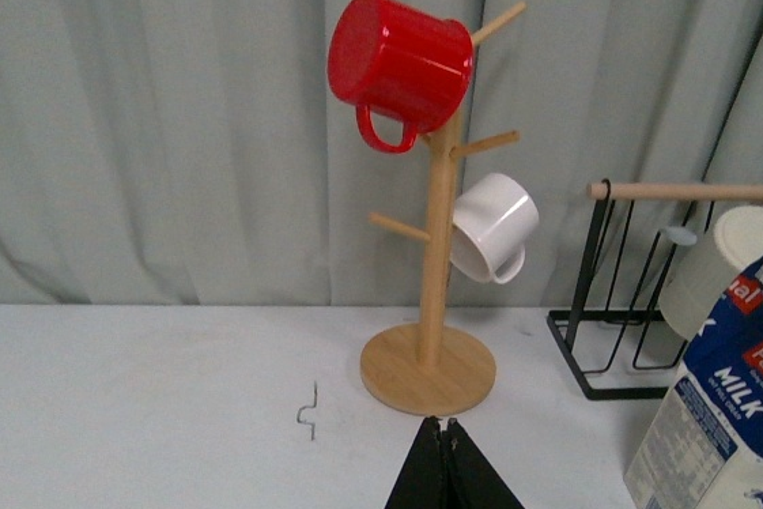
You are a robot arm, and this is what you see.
Question: Compared to 20 centimetres, is the cup at [400, 60] wider?
Answer: Nope

Question: What's the depth to the cup at [400, 60]? In centimeters, please.
Answer: 31.9 centimetres

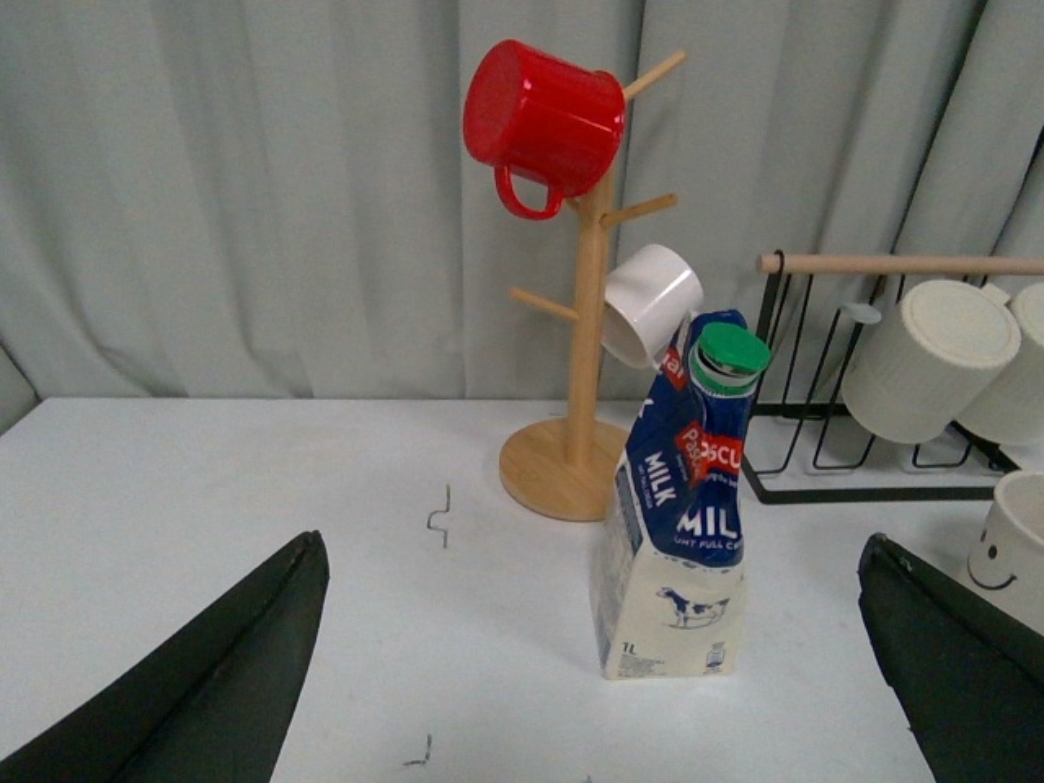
Question: What's the depth to the cup at [542, 115]? In centimeters, please.
Answer: 34.3 centimetres

